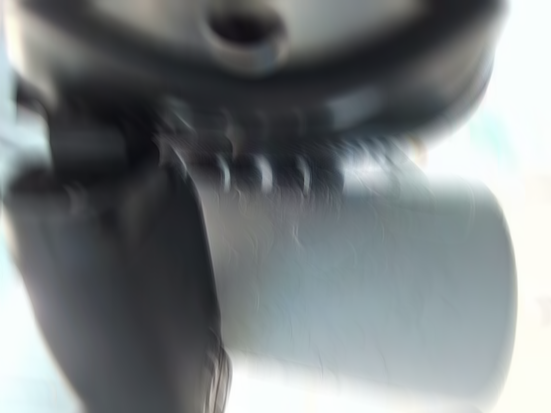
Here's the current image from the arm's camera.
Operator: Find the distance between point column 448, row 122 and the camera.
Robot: 61 millimeters.
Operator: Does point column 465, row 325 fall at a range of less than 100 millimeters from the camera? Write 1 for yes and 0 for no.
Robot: 1
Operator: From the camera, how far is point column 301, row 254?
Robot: About 83 millimeters from the camera.
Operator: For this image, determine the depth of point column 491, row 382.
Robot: It's 73 millimeters away.
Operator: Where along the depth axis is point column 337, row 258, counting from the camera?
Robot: Maybe 82 millimeters.
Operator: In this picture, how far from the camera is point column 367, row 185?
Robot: Around 88 millimeters.
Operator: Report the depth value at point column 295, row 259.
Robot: The depth is 83 millimeters.
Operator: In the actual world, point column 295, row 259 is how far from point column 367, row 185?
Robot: Straight line: 35 millimeters.
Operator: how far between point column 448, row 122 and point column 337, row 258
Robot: 46 millimeters or so.
